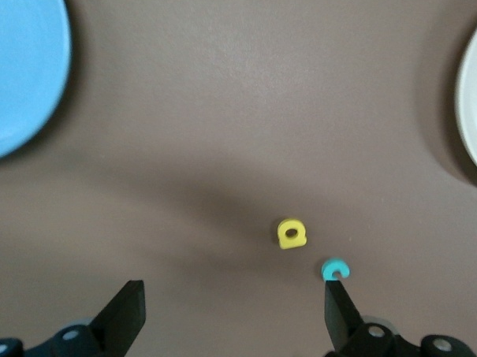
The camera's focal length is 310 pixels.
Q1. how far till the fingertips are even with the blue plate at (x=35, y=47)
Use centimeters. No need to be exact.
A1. The blue plate at (x=35, y=47) is 8 cm ahead.

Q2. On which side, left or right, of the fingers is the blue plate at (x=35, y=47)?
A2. The blue plate at (x=35, y=47)? left.

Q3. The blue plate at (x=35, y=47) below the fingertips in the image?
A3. No.

